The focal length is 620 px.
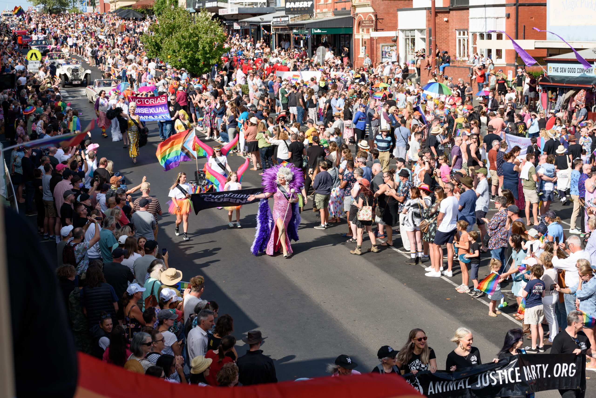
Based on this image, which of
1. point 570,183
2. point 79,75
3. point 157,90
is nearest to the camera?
point 570,183

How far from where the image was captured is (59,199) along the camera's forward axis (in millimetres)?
12555

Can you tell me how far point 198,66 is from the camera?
1320 inches

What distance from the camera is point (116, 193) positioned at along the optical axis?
11906 millimetres

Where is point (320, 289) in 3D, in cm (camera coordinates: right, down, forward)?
(39, 162, 1112)

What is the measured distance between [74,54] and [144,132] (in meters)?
48.7

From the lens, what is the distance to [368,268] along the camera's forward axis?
12.1 m

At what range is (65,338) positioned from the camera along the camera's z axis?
133 cm

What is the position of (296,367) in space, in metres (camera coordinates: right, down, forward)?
(-0.02, 2.28, 8.46)

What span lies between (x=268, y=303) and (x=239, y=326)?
3.33 ft

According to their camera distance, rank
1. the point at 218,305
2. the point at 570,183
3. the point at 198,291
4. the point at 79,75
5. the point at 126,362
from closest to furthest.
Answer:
the point at 126,362 < the point at 198,291 < the point at 218,305 < the point at 570,183 < the point at 79,75

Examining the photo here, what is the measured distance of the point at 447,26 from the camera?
36.8 meters

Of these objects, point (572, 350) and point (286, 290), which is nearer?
point (572, 350)

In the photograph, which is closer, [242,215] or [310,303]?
[310,303]

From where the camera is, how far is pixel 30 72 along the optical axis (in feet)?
114

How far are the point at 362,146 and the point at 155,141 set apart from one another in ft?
37.7

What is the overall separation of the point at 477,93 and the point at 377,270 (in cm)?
1824

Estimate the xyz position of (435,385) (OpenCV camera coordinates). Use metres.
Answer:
(1.45, 1.97, 6.59)

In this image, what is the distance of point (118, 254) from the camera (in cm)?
920

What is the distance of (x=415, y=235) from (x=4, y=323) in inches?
454

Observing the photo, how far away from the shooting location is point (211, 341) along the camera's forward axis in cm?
735

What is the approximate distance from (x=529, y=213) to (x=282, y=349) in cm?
799

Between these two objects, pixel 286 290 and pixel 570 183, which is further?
pixel 570 183
